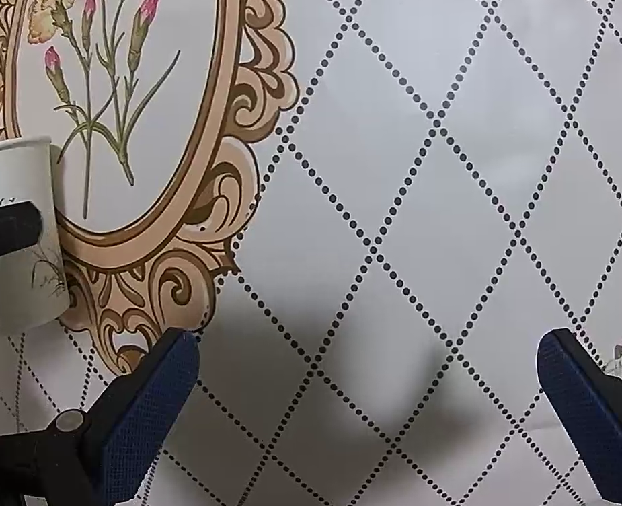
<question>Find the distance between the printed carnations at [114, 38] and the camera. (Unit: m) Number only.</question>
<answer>0.183</answer>
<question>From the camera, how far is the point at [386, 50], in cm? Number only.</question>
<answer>17.0</answer>
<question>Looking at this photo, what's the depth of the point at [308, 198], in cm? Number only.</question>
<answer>18.7</answer>
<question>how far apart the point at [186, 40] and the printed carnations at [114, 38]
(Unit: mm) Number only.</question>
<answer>45</answer>
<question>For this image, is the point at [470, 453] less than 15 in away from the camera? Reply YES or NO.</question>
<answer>YES</answer>
